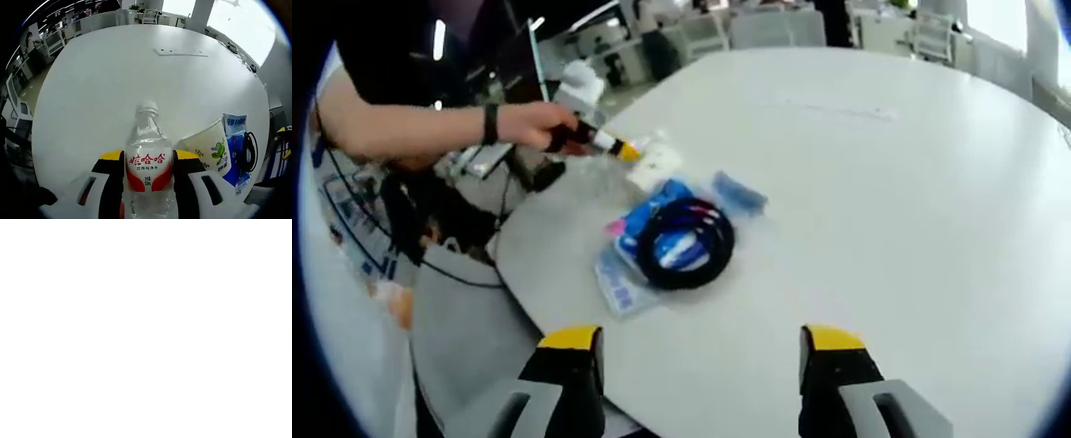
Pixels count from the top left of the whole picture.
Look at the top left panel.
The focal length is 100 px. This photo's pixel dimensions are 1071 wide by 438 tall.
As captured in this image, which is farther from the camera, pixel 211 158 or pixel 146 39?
pixel 146 39

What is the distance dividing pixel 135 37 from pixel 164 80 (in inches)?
12.21

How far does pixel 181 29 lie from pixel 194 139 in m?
0.99

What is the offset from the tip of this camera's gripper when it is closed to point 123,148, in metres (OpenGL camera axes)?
(-0.036, -0.009, -0.010)

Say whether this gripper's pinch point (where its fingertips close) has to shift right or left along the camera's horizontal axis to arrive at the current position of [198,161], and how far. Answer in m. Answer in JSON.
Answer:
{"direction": "right", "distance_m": 0.050}

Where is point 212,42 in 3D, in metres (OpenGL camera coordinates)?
(0.635, 0.673, -0.639)

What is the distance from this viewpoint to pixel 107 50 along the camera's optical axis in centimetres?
27.6

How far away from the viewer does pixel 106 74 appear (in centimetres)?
21.0

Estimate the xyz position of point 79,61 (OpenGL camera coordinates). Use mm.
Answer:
(-240, 165, -239)

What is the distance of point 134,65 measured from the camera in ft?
0.77

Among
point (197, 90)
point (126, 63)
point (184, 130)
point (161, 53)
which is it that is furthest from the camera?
point (161, 53)

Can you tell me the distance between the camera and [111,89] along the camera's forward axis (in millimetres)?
188

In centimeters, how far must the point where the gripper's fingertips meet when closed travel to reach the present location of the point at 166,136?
4.1

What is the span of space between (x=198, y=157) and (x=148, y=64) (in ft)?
0.80

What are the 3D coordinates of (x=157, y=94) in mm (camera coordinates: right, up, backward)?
(18, 29, -192)

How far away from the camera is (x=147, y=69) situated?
230 mm

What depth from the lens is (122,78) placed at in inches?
8.12

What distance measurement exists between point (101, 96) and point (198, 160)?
0.627ft

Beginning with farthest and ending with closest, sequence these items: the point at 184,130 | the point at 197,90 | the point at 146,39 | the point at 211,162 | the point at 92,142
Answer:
the point at 146,39, the point at 197,90, the point at 184,130, the point at 92,142, the point at 211,162

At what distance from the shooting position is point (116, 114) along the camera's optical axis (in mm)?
161

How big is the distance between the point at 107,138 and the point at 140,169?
0.09m

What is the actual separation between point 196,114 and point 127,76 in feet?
0.58

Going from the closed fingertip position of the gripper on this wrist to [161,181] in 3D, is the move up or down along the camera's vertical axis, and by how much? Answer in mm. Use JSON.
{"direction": "down", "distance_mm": 18}

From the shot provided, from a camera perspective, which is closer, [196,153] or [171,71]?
[196,153]

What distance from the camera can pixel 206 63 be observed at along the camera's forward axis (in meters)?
0.31

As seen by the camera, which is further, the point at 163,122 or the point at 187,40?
the point at 187,40

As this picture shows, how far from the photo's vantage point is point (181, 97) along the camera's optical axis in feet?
0.64
